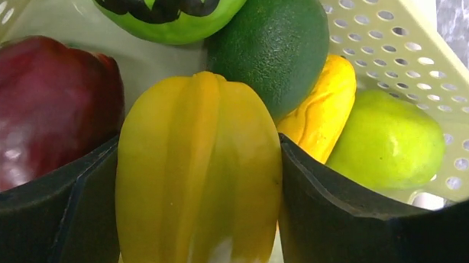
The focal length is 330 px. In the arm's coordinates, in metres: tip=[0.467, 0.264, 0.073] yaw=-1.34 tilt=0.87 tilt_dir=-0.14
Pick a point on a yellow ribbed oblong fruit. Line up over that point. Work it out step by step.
Yellow ribbed oblong fruit: at (199, 174)
Going straight down, the gripper lands at: (203, 137)
Error right in the image ≈ -0.020 m
Error up in the image ≈ -0.001 m
Image right, in the arm's axes = (cos(yaw), sin(yaw)) = (cos(-1.34), sin(-1.34)) = (0.229, -0.973)
Image up, in the arm's axes = (-sin(yaw), cos(yaw)) = (0.973, 0.229)
Move = error right * image right + error up * image up = -0.020 * (0.229, -0.973) + (-0.001) * (0.973, 0.229) = (-0.006, 0.019) m
Target = tip + move = (0.467, 0.264) + (-0.006, 0.019) = (0.461, 0.283) m
Length of the move = sqrt((-0.006)^2 + 0.019^2) = 0.01992 m
Lined up already (within 0.02 m)? 0.01992 < 0.02, so yes
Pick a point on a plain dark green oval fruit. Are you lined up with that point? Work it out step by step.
Plain dark green oval fruit: at (276, 40)
Going straight down, the gripper lands at: (203, 137)
Error right in the image ≈ 0.038 m
Error up in the image ≈ 0.044 m
Image right, in the arm's axes = (cos(yaw), sin(yaw)) = (cos(-1.34), sin(-1.34)) = (0.229, -0.973)
Image up, in the arm's axes = (-sin(yaw), cos(yaw)) = (0.973, 0.229)
Move = error right * image right + error up * image up = 0.038 * (0.229, -0.973) + 0.044 * (0.973, 0.229) = (0.052, -0.027) m
Target = tip + move = (0.467, 0.264) + (0.052, -0.027) = (0.519, 0.237) m
Length of the move = sqrt(0.052^2 + (-0.027)^2) = 0.059 m
Lined up (within 0.02 m)? 0.059 >= 0.02, so no
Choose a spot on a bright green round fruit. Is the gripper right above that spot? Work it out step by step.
Bright green round fruit: at (387, 143)
Going straight down, the gripper lands at: (203, 137)
Error right in the image ≈ 0.131 m
Error up in the image ≈ -0.017 m
Image right, in the arm's axes = (cos(yaw), sin(yaw)) = (cos(-1.34), sin(-1.34)) = (0.229, -0.973)
Image up, in the arm's axes = (-sin(yaw), cos(yaw)) = (0.973, 0.229)
Move = error right * image right + error up * image up = 0.131 * (0.229, -0.973) + (-0.017) * (0.973, 0.229) = (0.013, -0.131) m
Target = tip + move = (0.467, 0.264) + (0.013, -0.131) = (0.480, 0.133) m
Length of the move = sqrt(0.013^2 + (-0.131)^2) = 0.132 m
Lined up (within 0.02 m)? 0.132 >= 0.02, so no
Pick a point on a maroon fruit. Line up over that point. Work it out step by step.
Maroon fruit: at (16, 117)
Going straight down, the gripper lands at: (203, 137)
Error right in the image ≈ -0.072 m
Error up in the image ≈ 0.014 m
Image right, in the arm's axes = (cos(yaw), sin(yaw)) = (cos(-1.34), sin(-1.34)) = (0.229, -0.973)
Image up, in the arm's axes = (-sin(yaw), cos(yaw)) = (0.973, 0.229)
Move = error right * image right + error up * image up = -0.072 * (0.229, -0.973) + 0.014 * (0.973, 0.229) = (-0.003, 0.073) m
Target = tip + move = (0.467, 0.264) + (-0.003, 0.073) = (0.464, 0.337) m
Length of the move = sqrt((-0.003)^2 + 0.073^2) = 0.073 m
Lined up already (within 0.02 m)? 0.073 >= 0.02, so no
